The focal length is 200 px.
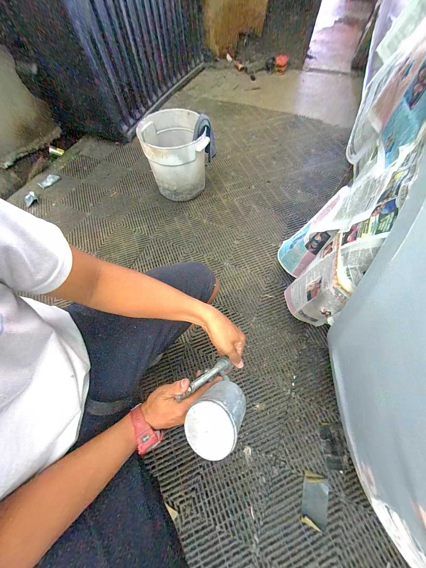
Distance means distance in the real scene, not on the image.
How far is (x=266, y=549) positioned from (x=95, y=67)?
2.002 metres

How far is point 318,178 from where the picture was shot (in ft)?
3.324

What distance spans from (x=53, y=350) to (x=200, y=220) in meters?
0.852

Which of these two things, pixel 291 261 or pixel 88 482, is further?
pixel 291 261

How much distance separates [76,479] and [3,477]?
109 millimetres

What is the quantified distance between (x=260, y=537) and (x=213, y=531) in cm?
13.2

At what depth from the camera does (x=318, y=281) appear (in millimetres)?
547

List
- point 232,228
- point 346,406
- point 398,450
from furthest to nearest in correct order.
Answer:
1. point 232,228
2. point 346,406
3. point 398,450

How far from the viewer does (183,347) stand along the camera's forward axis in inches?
29.82

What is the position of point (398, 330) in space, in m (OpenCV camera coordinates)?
(0.280, 0.070, 0.295)

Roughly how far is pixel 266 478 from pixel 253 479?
41mm

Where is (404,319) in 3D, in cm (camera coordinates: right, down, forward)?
(28.1, 5.3, 28.6)

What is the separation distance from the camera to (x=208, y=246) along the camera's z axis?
94.7 centimetres

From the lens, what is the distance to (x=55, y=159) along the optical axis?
1.288 meters

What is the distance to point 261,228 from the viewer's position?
3.262ft

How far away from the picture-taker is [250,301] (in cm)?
83.4

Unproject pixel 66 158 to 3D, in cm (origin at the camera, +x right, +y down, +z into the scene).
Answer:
(-95.2, -81.4, 126.7)

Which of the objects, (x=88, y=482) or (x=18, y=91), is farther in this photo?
(x=18, y=91)

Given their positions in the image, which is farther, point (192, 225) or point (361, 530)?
point (192, 225)

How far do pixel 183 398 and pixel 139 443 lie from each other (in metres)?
0.111

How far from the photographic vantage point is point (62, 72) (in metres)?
1.045

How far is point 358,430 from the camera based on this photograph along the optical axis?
38.6 cm

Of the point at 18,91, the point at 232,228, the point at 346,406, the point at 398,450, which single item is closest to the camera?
the point at 398,450
